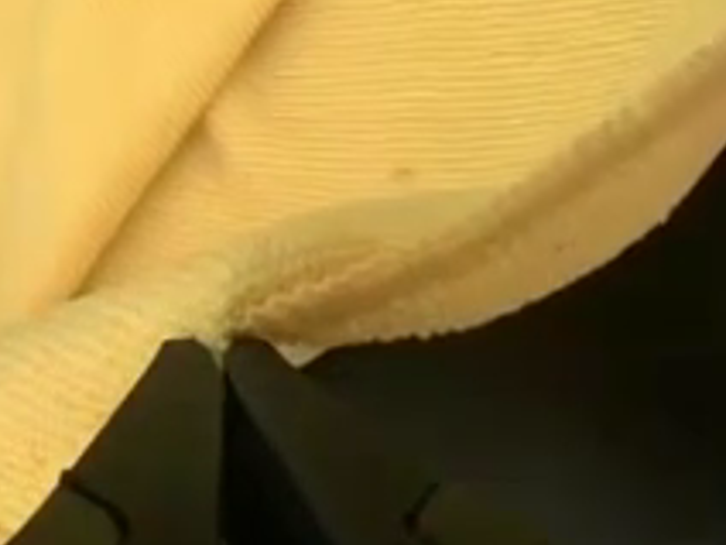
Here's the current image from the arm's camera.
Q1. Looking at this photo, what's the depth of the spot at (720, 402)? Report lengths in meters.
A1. That's 0.192 meters.

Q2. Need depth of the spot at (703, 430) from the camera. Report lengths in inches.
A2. Approximately 7.6 inches.

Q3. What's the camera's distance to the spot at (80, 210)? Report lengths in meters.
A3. Depth: 0.230 meters.

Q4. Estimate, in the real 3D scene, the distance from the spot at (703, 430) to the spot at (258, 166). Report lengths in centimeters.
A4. Roughly 9.3 centimeters.

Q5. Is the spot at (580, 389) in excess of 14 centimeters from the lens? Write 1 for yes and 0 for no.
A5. 1

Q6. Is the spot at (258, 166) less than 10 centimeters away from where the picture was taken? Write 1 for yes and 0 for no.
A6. 0

